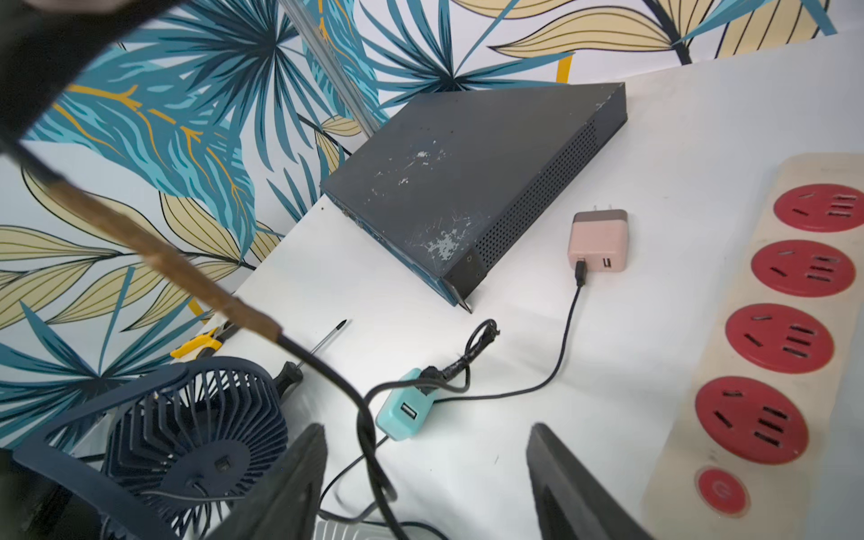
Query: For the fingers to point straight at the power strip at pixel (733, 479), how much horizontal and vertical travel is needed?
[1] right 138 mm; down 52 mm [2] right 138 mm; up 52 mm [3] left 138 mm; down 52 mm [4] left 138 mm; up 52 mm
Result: [1] right 138 mm; down 52 mm
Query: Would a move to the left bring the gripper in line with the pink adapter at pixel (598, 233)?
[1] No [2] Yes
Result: [1] No
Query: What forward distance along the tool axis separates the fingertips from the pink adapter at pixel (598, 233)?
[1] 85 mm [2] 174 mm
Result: [2] 174 mm
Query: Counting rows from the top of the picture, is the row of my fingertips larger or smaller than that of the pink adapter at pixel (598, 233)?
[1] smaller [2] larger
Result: [2] larger
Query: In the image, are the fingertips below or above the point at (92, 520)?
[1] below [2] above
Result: [2] above
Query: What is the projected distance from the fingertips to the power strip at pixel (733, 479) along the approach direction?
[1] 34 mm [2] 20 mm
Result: [2] 20 mm
